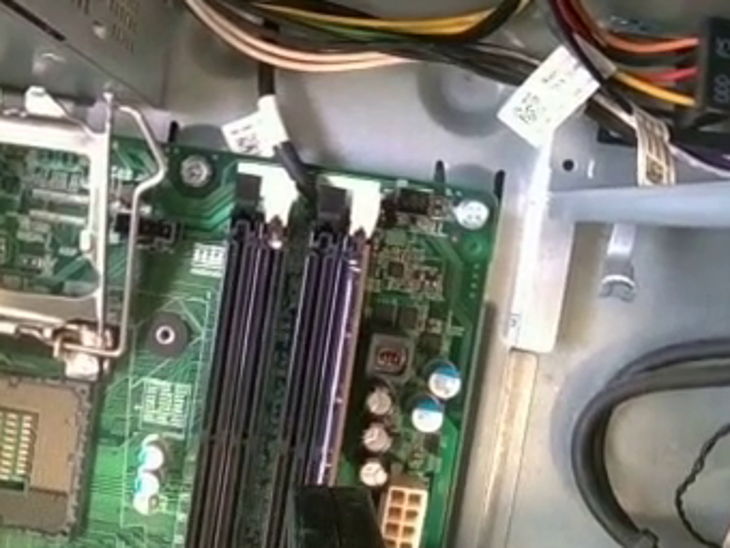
Q1. Tell me how far it is between the open processor socket seen at column 13, row 443 and the spot at column 142, row 147. (in m) Leave out the unit.
A1. 0.085

Q2. please estimate depth for the spot at column 142, row 147
(in m) Leave out the unit.
A2. 0.215

Q3. What distance is the open processor socket seen at column 13, row 443 from the camera at (m)? Leave out the unit.
A3. 0.217

Q4. Length of the straight line joining the spot at column 312, row 480 and the spot at column 606, row 508 (m)? Leave out the unit.
A4. 0.083

Q5. what's the gap in depth from the spot at column 664, row 71 to the spot at column 606, row 508
(in m) Leave out the unit.
A5. 0.032

Q6. Could you estimate how far the spot at column 312, row 480 is from the camera (m)? Leave out the unit.
A6. 0.207

